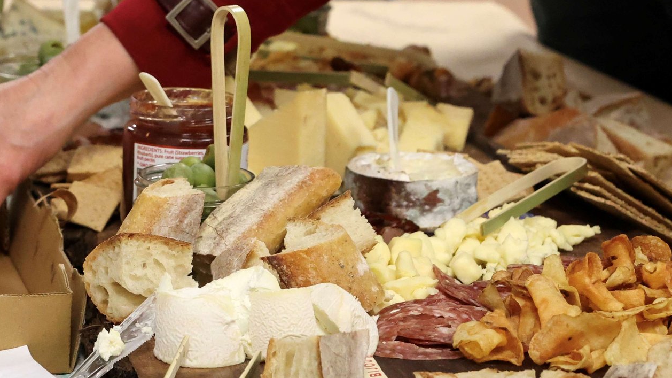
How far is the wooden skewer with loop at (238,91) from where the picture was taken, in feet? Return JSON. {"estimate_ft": 5.2}
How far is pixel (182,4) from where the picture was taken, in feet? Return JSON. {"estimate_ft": 5.6}
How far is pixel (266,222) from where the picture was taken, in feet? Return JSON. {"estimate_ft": 5.0}
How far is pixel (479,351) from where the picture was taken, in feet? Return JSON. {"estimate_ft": 4.7}
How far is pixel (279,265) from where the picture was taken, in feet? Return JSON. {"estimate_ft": 4.8}
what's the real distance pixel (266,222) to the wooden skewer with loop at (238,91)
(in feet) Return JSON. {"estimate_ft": 0.3}
